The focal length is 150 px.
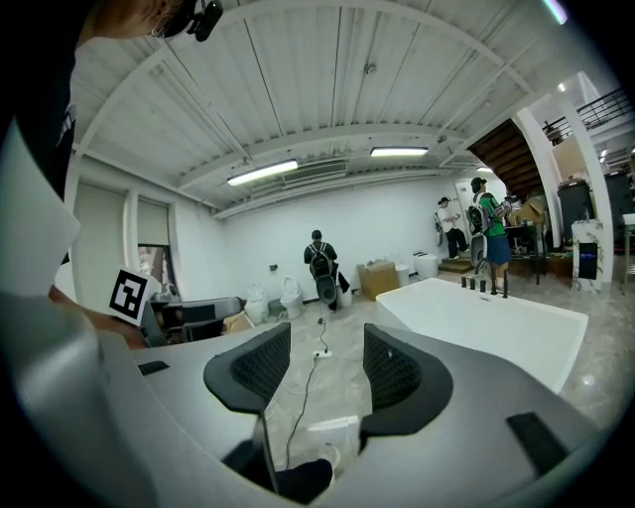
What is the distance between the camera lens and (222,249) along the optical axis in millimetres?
3262

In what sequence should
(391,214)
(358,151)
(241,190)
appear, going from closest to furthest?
(358,151) < (241,190) < (391,214)

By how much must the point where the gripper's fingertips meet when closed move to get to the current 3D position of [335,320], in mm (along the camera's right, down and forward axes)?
(185, 1056, 2214)

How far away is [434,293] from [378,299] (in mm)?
523

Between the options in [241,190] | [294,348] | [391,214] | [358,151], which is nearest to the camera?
[294,348]

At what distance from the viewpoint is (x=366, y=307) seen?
8.435ft

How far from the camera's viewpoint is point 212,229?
118.66 inches

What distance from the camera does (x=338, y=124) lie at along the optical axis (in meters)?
1.80

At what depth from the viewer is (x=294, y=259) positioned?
347.3 cm

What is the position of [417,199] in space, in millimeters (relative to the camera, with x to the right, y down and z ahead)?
(2504, -1443, 3587)

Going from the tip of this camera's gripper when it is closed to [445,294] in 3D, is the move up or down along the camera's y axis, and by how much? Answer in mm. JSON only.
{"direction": "down", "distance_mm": 299}

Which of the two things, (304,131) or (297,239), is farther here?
(297,239)

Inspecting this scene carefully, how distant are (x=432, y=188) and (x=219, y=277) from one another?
598.9 centimetres

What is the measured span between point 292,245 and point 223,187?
77.60 inches

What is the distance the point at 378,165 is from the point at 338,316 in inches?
137.97

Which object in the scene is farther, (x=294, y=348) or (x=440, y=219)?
(x=440, y=219)

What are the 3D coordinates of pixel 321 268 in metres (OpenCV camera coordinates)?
(-0.049, 0.260, 2.518)

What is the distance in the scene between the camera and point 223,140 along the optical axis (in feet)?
4.98

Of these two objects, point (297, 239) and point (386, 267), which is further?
point (297, 239)

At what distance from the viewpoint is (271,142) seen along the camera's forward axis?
1822mm

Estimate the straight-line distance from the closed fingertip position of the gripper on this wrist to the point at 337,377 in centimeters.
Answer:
151.4

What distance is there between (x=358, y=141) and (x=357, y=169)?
3.675 feet

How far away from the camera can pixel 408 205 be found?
11.745ft

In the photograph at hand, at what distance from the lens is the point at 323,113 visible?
61.06 inches

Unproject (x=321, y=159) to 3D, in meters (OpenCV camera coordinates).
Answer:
(-0.054, -1.723, 2.496)

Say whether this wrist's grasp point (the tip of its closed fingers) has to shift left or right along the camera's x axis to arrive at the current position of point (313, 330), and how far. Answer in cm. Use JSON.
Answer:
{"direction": "left", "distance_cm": 17.5}

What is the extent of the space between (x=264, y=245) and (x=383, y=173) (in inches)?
128.55
